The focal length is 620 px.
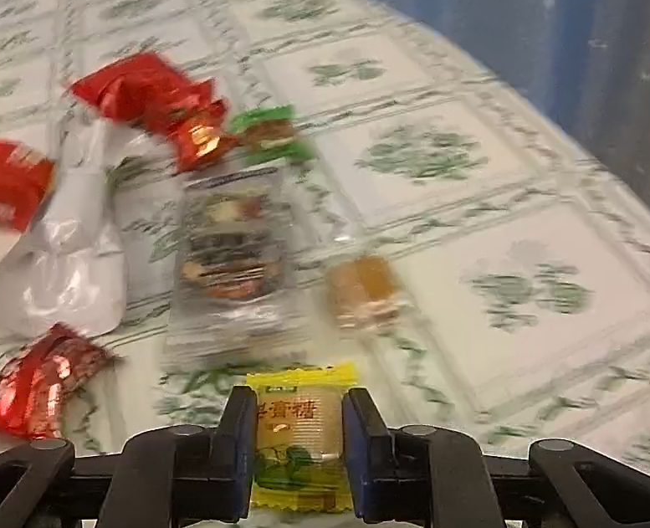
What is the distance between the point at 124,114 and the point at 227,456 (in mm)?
236

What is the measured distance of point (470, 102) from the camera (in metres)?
0.30

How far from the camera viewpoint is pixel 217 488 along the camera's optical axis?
88mm

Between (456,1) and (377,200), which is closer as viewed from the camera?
(377,200)

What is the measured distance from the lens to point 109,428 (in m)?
0.18

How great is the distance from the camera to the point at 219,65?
0.34m

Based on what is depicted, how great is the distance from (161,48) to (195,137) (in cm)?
13.7

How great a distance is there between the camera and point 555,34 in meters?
0.78

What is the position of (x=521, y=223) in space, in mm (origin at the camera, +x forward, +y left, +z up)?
(232, -75, 15)

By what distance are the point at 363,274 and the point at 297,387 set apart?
0.234 ft

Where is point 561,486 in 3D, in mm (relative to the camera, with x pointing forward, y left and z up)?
(77, -32, -30)

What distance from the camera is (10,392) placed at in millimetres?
175

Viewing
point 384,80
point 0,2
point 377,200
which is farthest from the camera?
point 0,2

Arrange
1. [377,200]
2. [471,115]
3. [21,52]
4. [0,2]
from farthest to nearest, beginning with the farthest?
[0,2] → [21,52] → [471,115] → [377,200]

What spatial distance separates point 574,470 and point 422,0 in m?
0.82

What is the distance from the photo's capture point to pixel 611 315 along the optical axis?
0.20m

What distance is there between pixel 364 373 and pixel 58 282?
0.11 m

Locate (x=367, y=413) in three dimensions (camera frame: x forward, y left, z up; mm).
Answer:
(115, -8, -28)

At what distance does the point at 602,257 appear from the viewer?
21.6cm

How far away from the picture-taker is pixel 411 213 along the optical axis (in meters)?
0.24

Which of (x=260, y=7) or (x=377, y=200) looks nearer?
(x=377, y=200)

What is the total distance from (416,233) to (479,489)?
6.33 inches

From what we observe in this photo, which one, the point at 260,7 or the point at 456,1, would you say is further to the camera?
the point at 456,1
